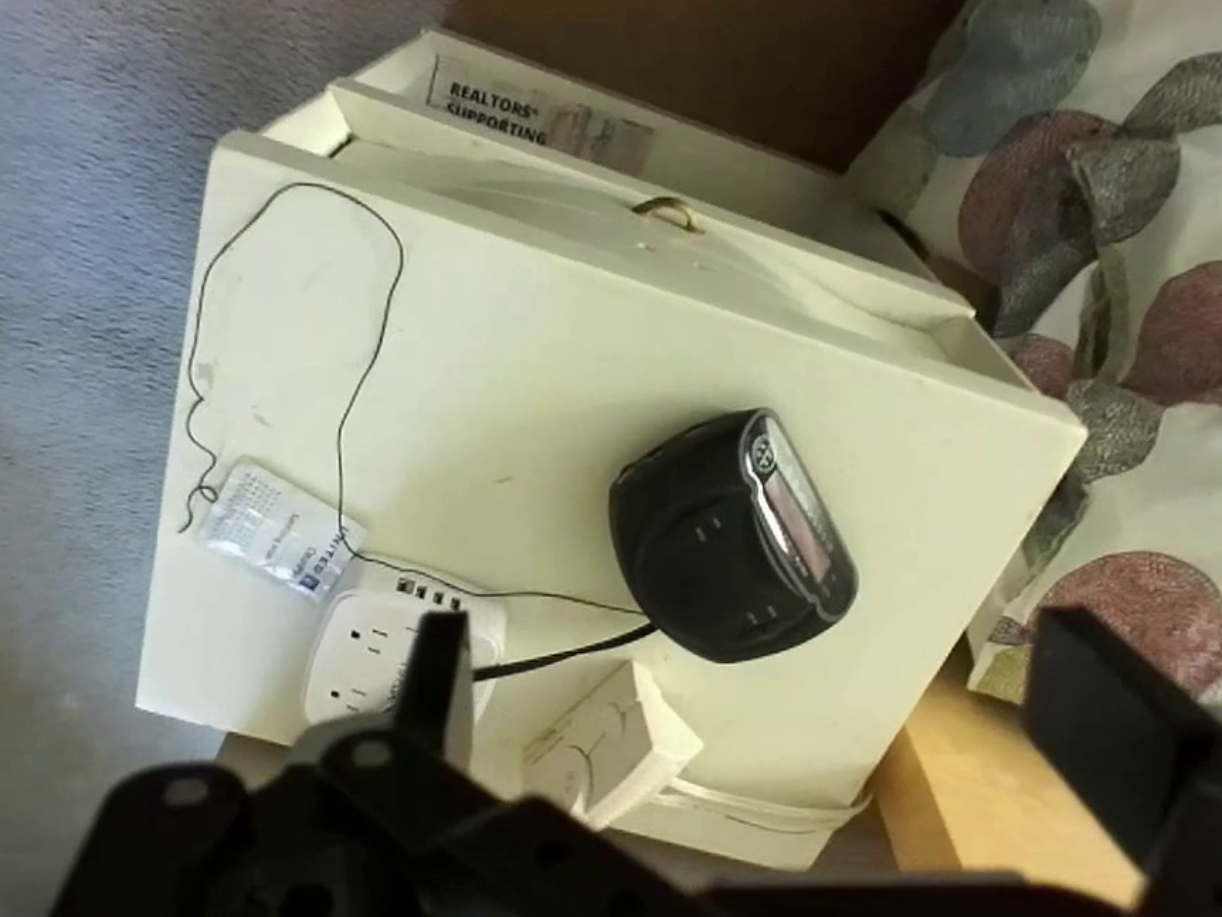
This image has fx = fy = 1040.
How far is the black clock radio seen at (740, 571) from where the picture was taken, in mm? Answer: ~526 mm.
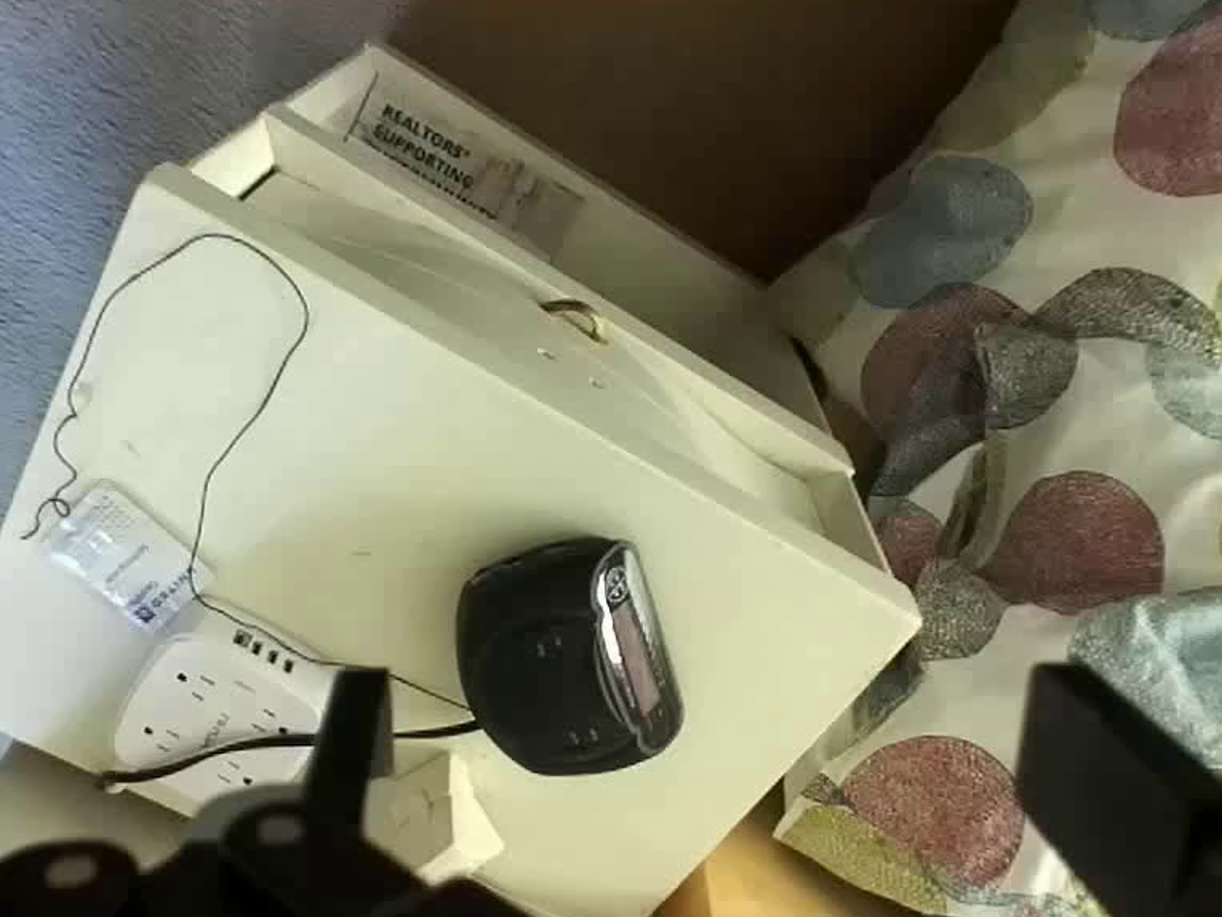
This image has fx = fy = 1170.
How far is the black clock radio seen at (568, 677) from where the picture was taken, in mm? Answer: ~605 mm.
